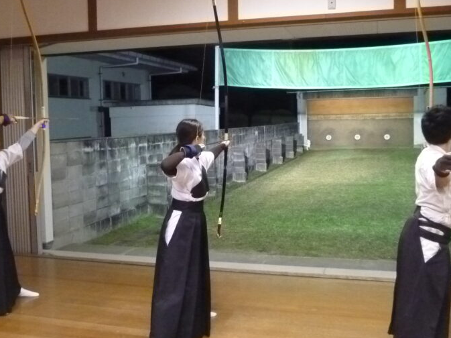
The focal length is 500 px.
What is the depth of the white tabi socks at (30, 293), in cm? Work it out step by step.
Edge pixels: (19, 290), (39, 296)
Actual size ≈ 17.4 cm
Size in pixels = √((39 - 19)² + (296 - 290)²) = 21 px
Depth = focal length · actual size / size in pixels = 500 · 17.4 / 21 = 414.3 cm
